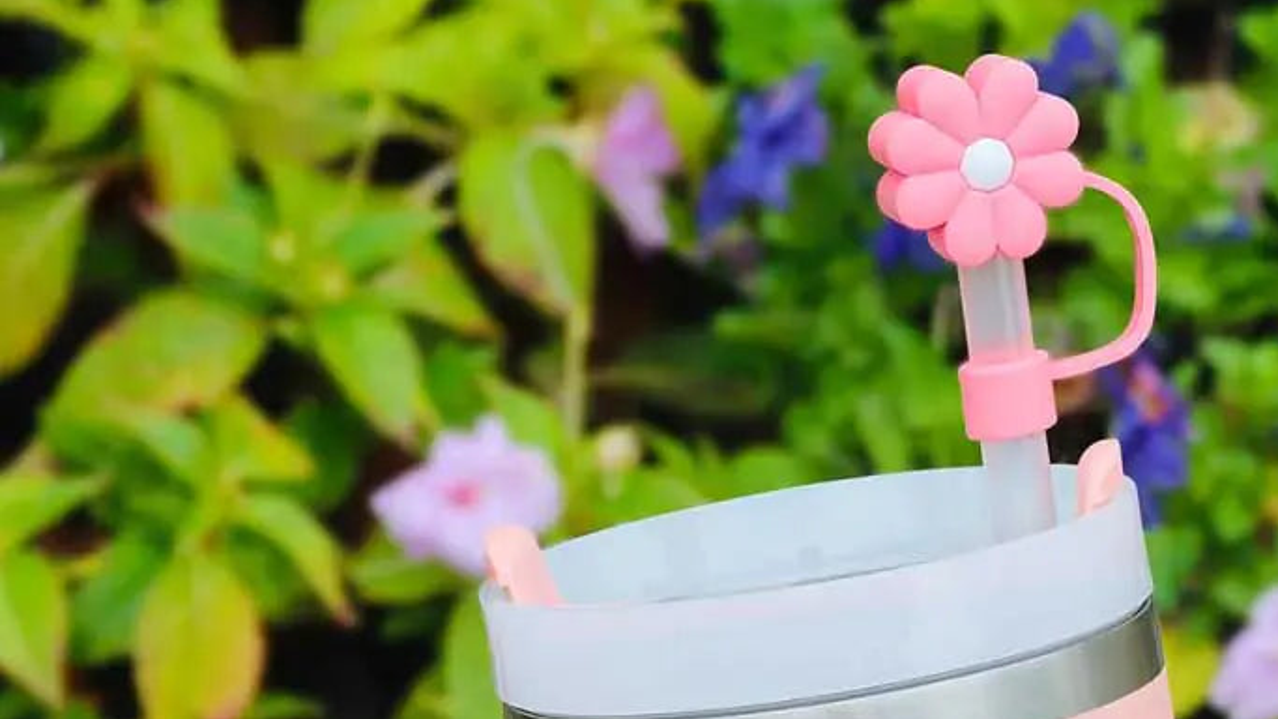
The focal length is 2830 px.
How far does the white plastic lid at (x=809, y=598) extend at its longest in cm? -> 9.8 cm
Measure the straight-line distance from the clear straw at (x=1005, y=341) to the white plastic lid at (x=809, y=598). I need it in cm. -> 6.0 cm
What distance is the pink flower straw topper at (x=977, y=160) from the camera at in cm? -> 43.3 cm
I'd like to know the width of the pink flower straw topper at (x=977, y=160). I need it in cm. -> 3.2 cm
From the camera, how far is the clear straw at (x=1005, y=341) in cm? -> 44.3 cm
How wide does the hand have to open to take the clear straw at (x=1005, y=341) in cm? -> 1.0 cm
